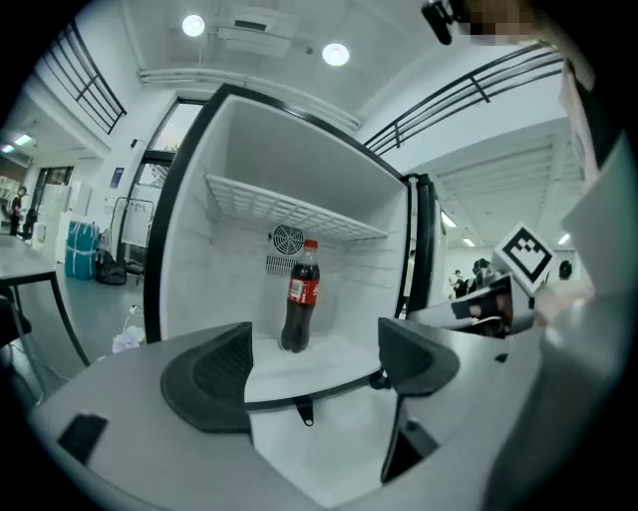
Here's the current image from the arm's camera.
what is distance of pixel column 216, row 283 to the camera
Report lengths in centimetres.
31.0cm
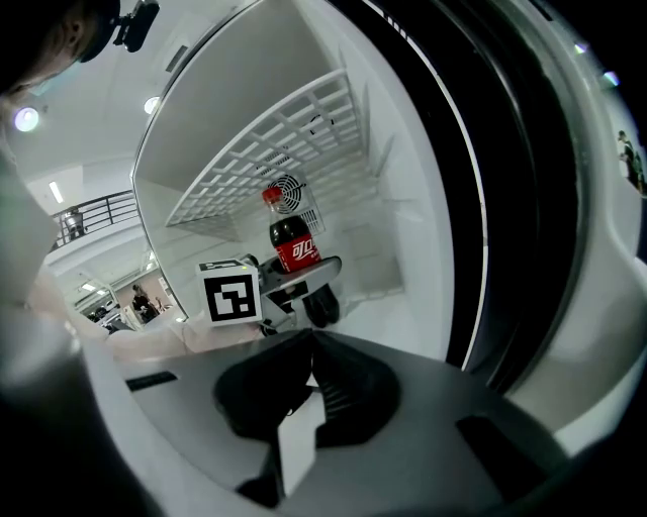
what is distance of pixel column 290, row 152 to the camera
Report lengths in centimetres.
20.2cm
